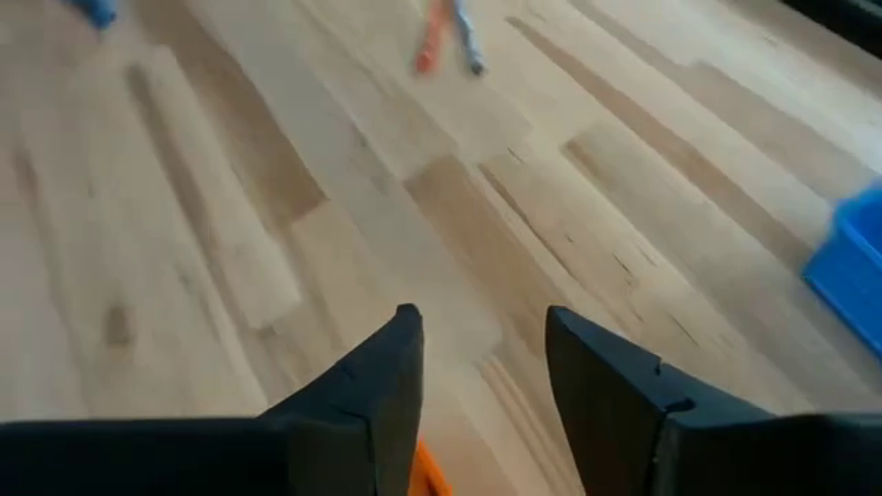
From the hand's current position, the blue basket at <844, 269> is to the right.
Along where the gripper points, the separation between its tips and the blue basket at <844, 269> is 3.2 inches.
Moving straight along its axis, the tool tip reaches the level of the grey-blue crayon after 10.4 inches.
In the end effector frame, the vertical misalignment between the approach axis and the grey-blue crayon is 3.6 inches up.
